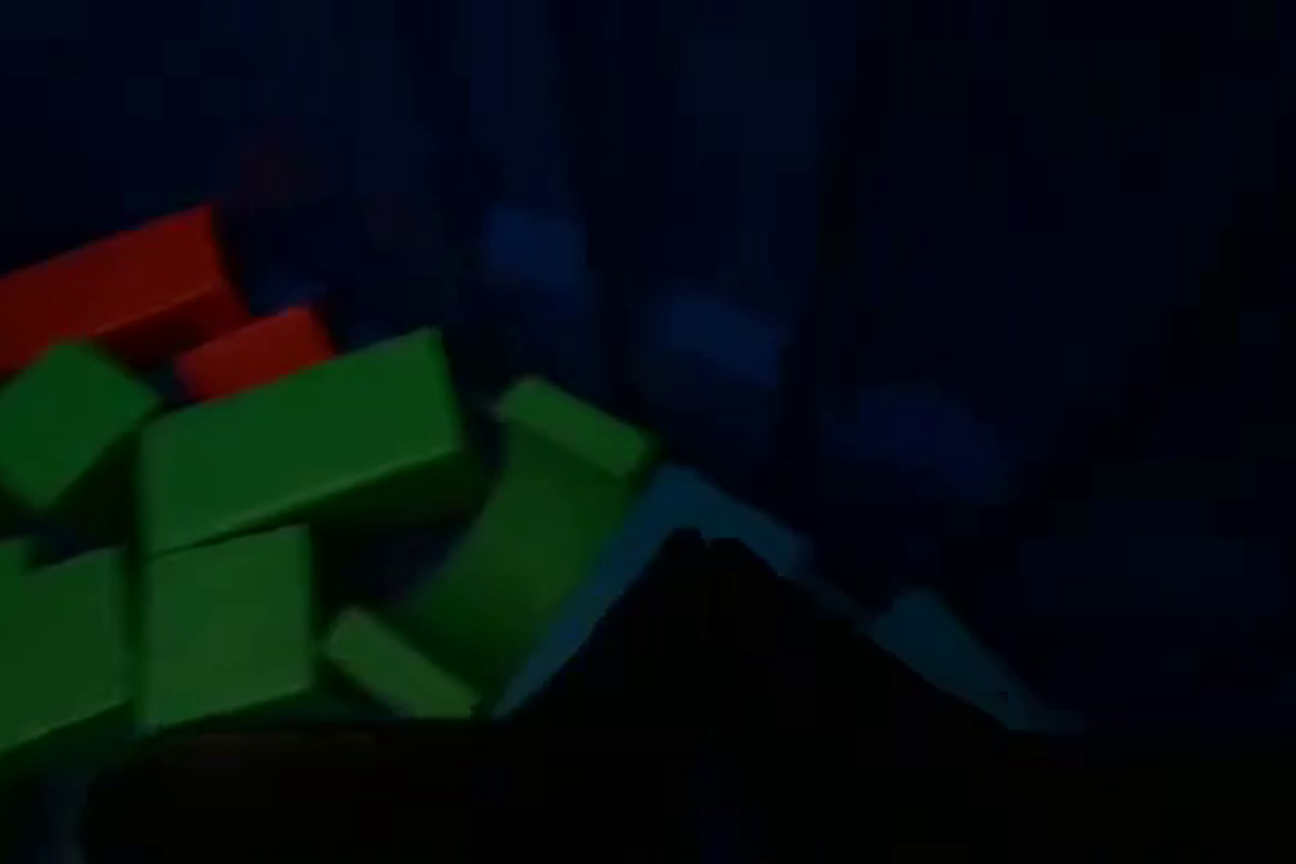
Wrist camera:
Is the green block at (226, 591) more than 0.01 meters in width?
Yes.
What distance separates the small pale blue block at (680, 502) from the camera, in m? Tell me briefly.
0.123 meters, roughly.
